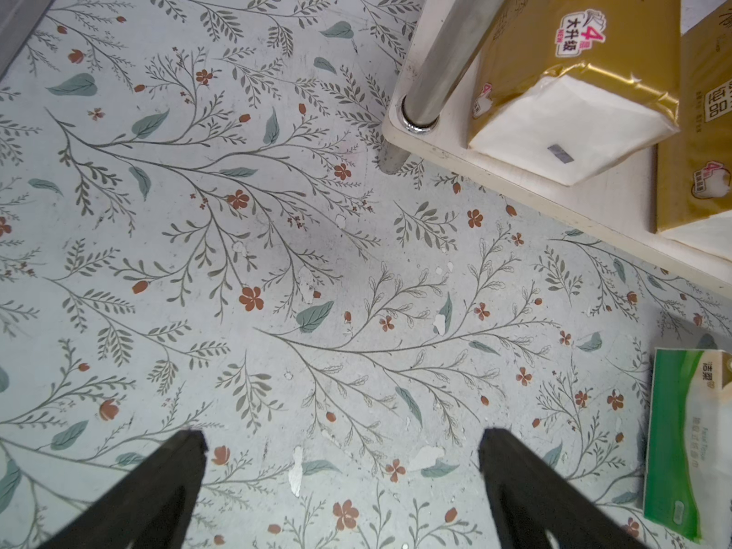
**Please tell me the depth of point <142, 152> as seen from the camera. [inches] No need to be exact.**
Approx. 9 in

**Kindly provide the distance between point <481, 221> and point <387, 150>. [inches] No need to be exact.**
Approx. 4 in

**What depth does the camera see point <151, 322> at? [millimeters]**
Approx. 212 mm

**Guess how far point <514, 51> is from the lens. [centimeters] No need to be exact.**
Approx. 18 cm

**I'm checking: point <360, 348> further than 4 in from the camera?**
Yes

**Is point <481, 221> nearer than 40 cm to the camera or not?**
Yes

